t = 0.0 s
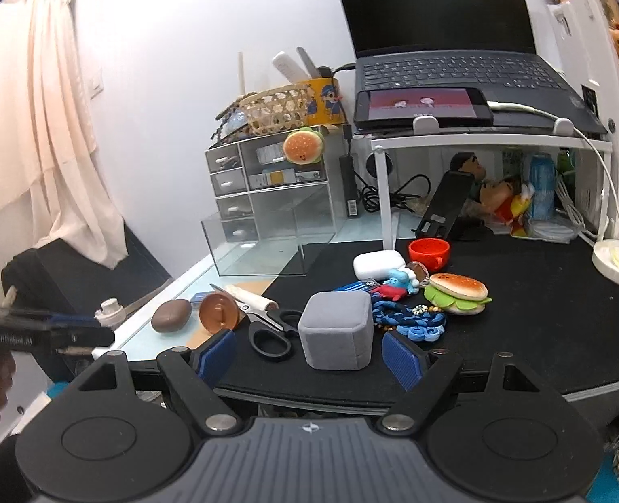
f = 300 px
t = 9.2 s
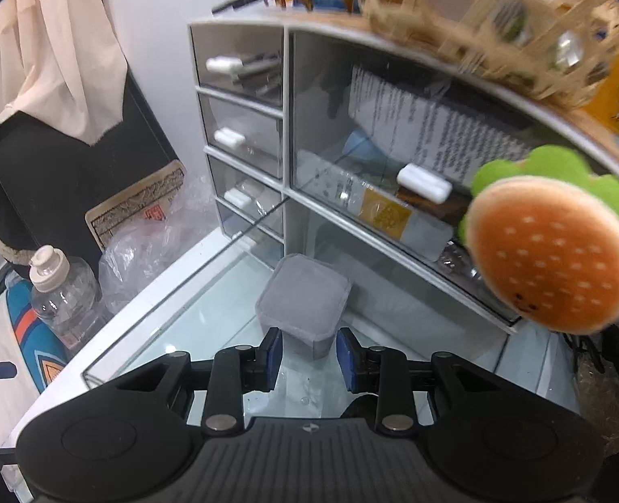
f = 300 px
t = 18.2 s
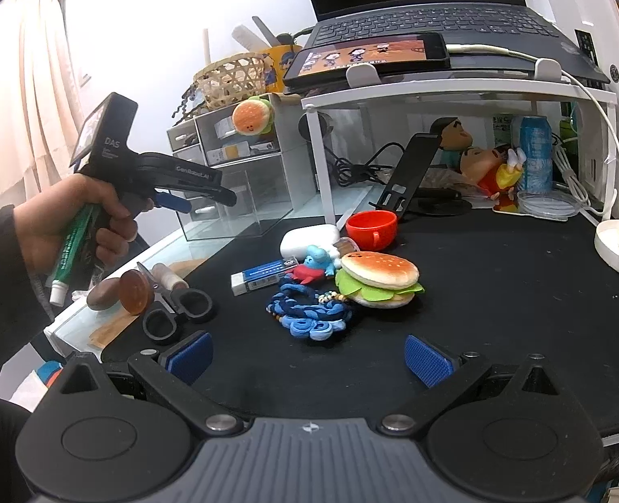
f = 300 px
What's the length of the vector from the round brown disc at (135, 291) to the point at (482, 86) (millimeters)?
377mm
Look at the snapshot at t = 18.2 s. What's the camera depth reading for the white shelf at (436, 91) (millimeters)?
224mm
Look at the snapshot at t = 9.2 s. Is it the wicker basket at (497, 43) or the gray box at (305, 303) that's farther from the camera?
The gray box
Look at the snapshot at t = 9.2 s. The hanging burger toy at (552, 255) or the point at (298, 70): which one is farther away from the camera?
The point at (298, 70)
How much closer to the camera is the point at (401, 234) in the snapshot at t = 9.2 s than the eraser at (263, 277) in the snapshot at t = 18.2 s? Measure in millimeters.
116mm
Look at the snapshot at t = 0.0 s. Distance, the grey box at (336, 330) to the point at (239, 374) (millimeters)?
94mm
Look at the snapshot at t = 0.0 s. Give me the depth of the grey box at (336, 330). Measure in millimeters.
201mm
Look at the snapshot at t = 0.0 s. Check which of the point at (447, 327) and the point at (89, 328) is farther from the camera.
The point at (447, 327)
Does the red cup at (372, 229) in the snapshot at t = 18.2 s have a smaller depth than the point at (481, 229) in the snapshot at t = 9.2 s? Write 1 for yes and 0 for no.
0
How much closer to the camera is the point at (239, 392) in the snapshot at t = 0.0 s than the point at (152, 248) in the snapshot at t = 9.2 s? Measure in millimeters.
202mm
